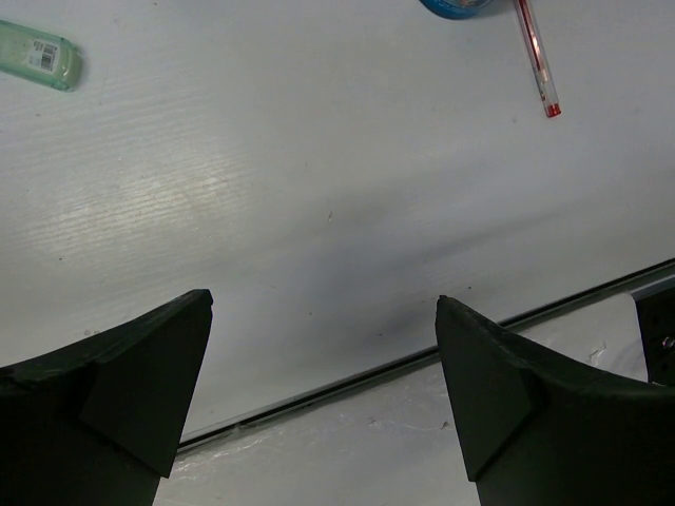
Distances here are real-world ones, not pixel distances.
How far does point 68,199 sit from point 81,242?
0.026 m

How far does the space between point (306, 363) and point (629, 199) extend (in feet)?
0.881

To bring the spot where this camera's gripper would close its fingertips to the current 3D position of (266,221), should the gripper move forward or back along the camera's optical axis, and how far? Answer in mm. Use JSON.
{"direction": "forward", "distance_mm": 114}

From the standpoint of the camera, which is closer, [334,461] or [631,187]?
[334,461]

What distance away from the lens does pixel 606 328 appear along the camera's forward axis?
311mm

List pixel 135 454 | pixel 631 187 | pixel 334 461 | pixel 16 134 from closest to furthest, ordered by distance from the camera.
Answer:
pixel 135 454 → pixel 16 134 → pixel 334 461 → pixel 631 187

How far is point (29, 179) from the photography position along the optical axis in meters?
0.237

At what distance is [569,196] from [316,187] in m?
0.185

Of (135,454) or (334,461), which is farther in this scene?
(334,461)

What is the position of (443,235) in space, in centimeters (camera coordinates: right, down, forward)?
(7.3, -1.5, 28.6)

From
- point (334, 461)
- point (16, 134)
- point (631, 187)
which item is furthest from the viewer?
point (631, 187)

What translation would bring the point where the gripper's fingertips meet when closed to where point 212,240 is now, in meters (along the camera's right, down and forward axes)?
(-0.072, -0.027, 0.109)

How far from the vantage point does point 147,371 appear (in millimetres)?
102

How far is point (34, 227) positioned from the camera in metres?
0.240

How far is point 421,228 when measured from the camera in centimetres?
28.2

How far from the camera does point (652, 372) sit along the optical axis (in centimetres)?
31.9

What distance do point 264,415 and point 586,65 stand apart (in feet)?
1.090

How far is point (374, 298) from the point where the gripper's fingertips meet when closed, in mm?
137

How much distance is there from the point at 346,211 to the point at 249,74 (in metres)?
0.103

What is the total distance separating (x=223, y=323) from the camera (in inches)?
10.46

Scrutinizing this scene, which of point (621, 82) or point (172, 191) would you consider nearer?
point (172, 191)

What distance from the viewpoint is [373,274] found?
0.280 metres

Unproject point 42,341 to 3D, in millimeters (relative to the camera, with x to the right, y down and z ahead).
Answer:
(-178, 51, 248)

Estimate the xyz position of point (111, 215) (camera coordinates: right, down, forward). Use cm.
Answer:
(-13.6, -2.5, 24.7)

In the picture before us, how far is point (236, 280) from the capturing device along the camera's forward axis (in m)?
0.264

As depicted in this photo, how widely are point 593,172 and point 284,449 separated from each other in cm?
29.5

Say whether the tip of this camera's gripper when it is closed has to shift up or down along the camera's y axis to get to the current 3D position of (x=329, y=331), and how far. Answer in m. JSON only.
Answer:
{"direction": "down", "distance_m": 0.034}
